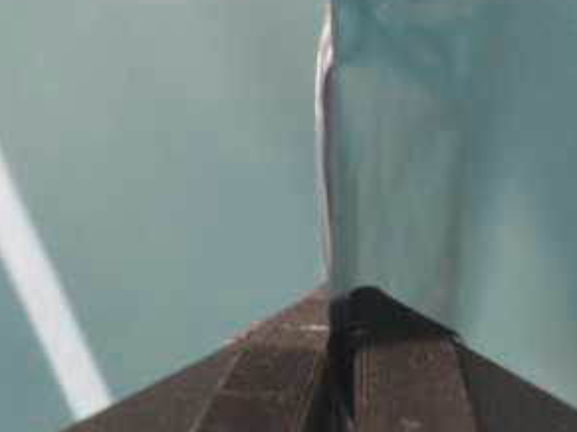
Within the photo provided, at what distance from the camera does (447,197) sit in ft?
1.078

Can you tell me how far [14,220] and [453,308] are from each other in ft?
0.480

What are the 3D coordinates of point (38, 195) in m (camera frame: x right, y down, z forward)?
(-0.076, -0.006, 0.401)

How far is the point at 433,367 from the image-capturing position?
0.117 meters

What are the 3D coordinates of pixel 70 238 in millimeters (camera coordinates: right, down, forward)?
(-66, 7, 398)

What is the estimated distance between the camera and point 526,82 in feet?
1.083

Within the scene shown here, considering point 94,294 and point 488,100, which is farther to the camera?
point 94,294

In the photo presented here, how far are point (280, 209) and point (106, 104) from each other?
0.210 ft

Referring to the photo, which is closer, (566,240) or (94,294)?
(566,240)

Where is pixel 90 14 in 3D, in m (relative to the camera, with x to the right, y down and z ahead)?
(-0.058, -0.059, 0.386)

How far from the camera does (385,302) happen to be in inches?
5.56

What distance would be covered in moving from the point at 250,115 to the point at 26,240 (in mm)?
88

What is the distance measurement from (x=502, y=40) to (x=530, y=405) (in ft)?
0.776

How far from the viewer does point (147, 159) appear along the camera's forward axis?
38.3cm

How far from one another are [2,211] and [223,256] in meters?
0.078

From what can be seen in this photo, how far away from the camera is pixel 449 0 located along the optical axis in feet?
1.098

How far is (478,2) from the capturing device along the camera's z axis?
333 mm

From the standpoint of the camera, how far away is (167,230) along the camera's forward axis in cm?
38.2

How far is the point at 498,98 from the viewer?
1.094 feet
